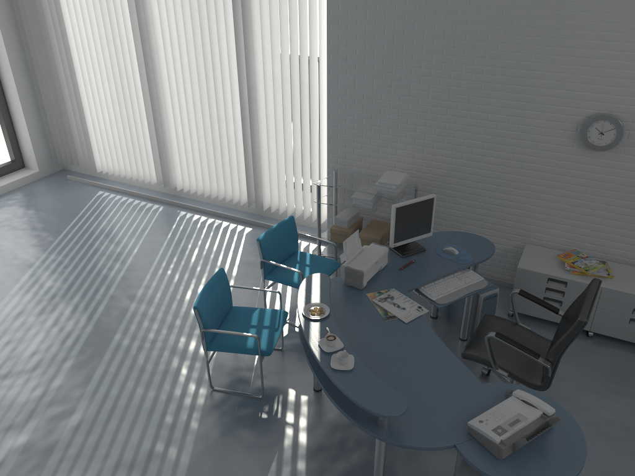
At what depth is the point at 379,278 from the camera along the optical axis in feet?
12.2

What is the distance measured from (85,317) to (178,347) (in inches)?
37.8

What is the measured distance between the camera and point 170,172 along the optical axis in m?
6.46

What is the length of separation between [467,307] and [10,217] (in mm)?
5158

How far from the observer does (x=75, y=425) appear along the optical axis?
11.8 ft

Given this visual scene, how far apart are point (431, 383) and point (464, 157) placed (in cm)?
239

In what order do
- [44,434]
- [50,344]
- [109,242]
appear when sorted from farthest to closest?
[109,242] → [50,344] → [44,434]

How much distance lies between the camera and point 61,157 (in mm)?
7299

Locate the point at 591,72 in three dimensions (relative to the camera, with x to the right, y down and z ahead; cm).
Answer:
(196, -119, 394)

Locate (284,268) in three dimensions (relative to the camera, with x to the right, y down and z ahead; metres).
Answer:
(-0.25, 0.23, 4.26)

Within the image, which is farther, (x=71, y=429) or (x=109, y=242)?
(x=109, y=242)

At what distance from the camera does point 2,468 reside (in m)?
3.32

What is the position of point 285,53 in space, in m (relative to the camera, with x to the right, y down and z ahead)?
(-0.30, -1.72, 5.13)

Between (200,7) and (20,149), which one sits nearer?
(200,7)

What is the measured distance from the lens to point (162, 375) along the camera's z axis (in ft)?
13.1

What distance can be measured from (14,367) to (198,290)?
5.06 feet

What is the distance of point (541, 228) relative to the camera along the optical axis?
4.61 m

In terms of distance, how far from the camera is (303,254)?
15.5 ft

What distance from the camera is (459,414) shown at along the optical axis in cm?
266

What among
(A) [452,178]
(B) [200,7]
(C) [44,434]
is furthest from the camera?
(B) [200,7]

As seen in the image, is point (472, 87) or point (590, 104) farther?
point (472, 87)

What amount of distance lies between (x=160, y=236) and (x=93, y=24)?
2.45m

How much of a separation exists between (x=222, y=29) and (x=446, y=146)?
245 cm
